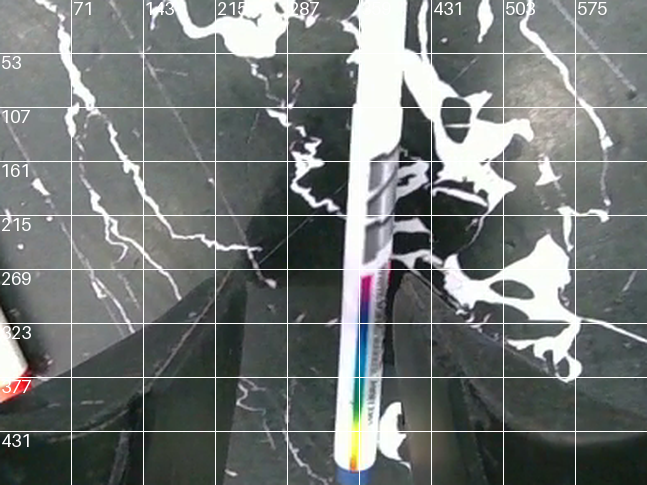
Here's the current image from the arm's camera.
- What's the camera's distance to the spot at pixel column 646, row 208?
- 13.6 cm
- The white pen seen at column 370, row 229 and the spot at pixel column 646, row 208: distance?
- 5.8 cm
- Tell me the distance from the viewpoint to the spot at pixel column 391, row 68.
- 12.6 cm
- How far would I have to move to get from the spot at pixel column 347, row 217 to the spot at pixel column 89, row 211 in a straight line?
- 6.2 cm
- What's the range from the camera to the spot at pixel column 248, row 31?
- 12.9 cm
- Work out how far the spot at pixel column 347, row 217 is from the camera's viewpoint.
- 13.8 cm
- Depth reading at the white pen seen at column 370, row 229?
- 13.6 cm
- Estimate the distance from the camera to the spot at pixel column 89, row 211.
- 15.3 cm
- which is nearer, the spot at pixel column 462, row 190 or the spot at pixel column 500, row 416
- the spot at pixel column 500, row 416
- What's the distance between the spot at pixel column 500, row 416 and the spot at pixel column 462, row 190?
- 7.5 cm
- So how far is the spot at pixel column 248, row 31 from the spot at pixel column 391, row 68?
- 3.0 cm
